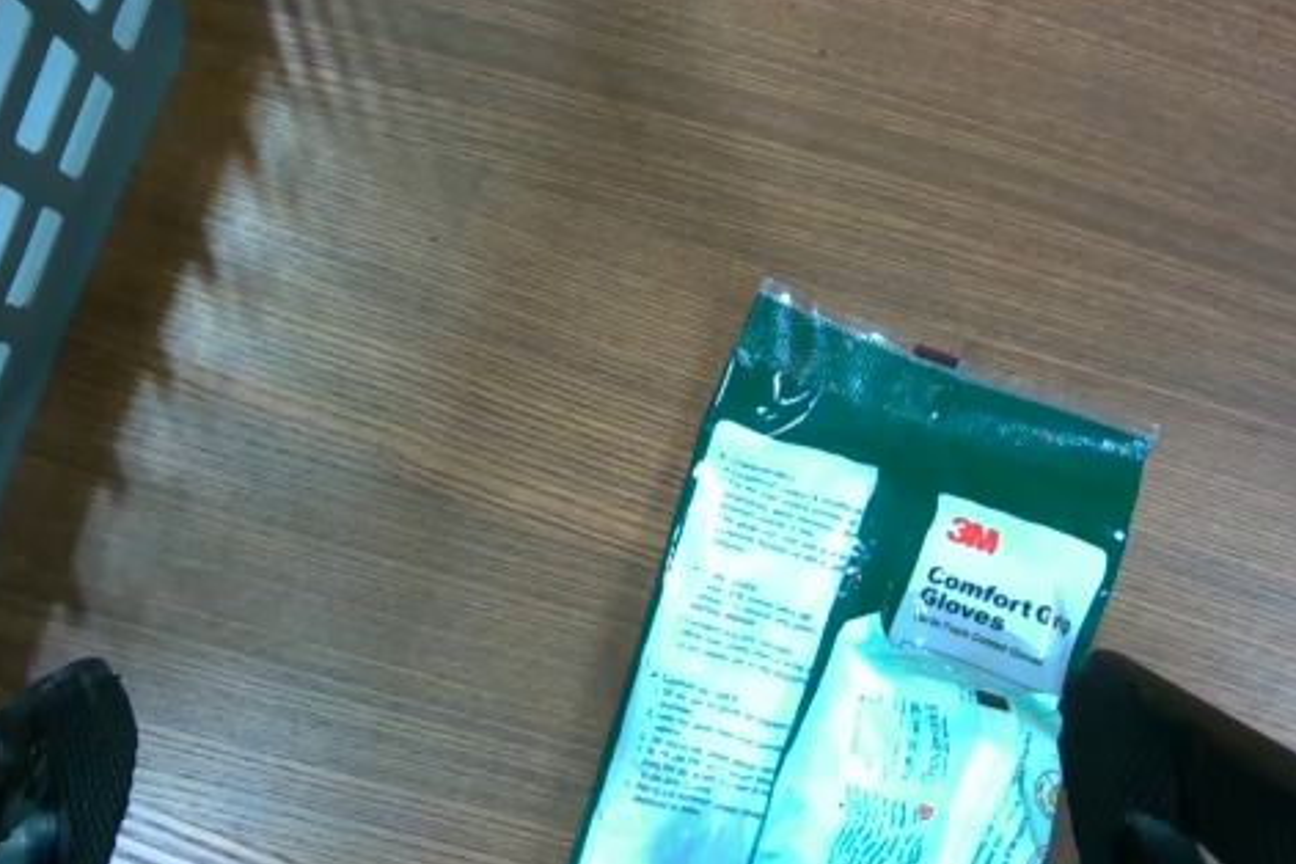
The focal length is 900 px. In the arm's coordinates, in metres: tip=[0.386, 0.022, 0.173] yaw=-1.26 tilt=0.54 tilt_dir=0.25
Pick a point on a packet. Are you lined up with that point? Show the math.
Packet: pixel (892, 554)
Where the gripper would land: (573, 550)
Offset right in the picture: about 0.096 m
Offset up in the picture: about 0.001 m
Picture right, in the arm's axes = (cos(yaw), sin(yaw)) = (cos(-1.26), sin(-1.26)) = (0.306, -0.952)
Picture up, in the arm's axes = (-sin(yaw), cos(yaw)) = (0.952, 0.306)
Move = offset right * picture right + offset up * picture up = 0.096 * (0.306, -0.952) + 0.001 * (0.952, 0.306) = (0.030, -0.091) m
Goal = tip + move = (0.386, 0.022) + (0.030, -0.091) = (0.416, -0.069) m
Distance to move = sqrt(0.030^2 + (-0.091)^2) = 0.096 m
Lined up (within 0.02 m)? 0.096 >= 0.02, so no
